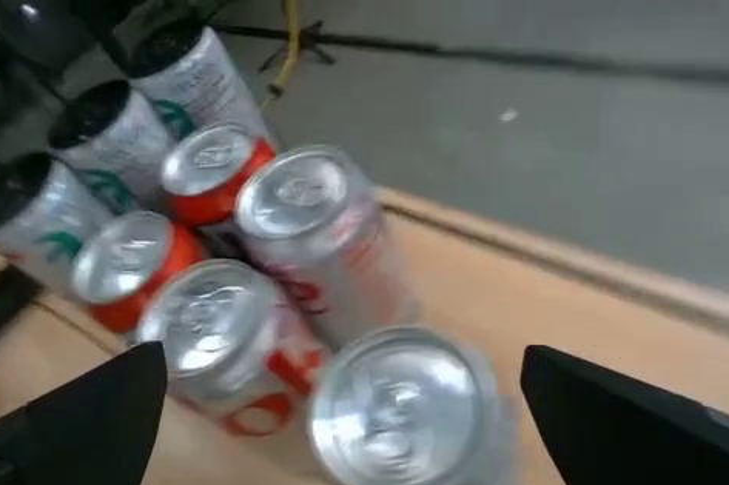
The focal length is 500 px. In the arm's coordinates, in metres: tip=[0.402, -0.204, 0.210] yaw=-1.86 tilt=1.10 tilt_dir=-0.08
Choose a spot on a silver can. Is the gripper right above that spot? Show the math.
Silver can: at (401, 416)
Where the gripper would land: (410, 443)
Gap right in the image ≈ -0.001 m
Gap up in the image ≈ 0.008 m
Image right, in the arm's axes = (cos(yaw), sin(yaw)) = (cos(-1.86), sin(-1.86)) = (-0.285, -0.958)
Image up, in the arm's axes = (-sin(yaw), cos(yaw)) = (0.958, -0.285)
Move = gap right × image right + gap up × image up = -0.001 × (-0.285, -0.958) + 0.008 × (0.958, -0.285) = (0.008, -0.001) m
New position = tip + move = (0.402, -0.204) + (0.008, -0.001) = (0.410, -0.205) m
Length of the move = √(0.008² + (-0.001)²) = 0.008 m
Lined up (within 0.02 m)? 0.008 < 0.02, so yes
